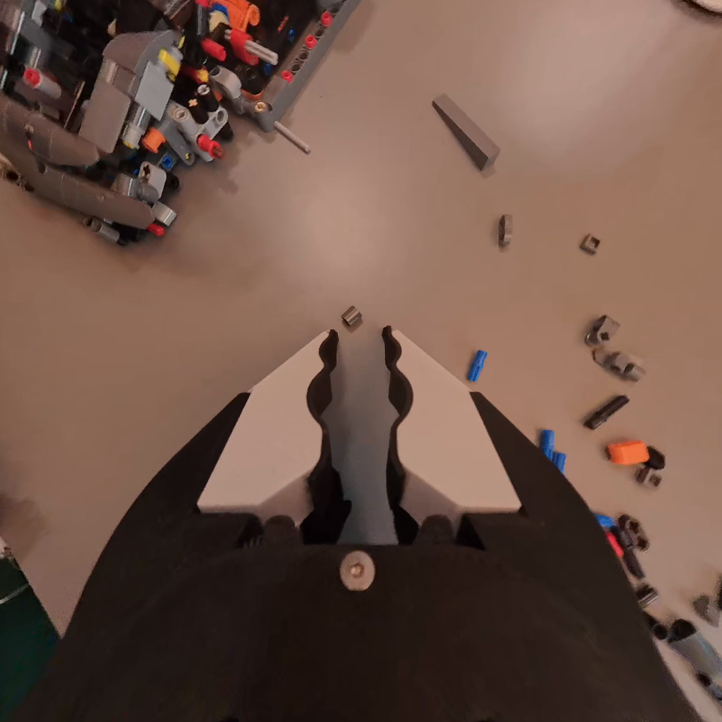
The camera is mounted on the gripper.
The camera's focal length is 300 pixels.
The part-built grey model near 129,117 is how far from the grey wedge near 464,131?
Roughly 6.2 inches.
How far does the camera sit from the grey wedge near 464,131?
About 6.3 inches.
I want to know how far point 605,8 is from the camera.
The camera is 6.8 inches from point 605,8.
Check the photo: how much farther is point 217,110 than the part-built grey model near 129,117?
It's 0.8 inches deeper.
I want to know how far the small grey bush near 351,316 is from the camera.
The small grey bush near 351,316 sits about 6.0 inches away.
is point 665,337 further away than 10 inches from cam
no
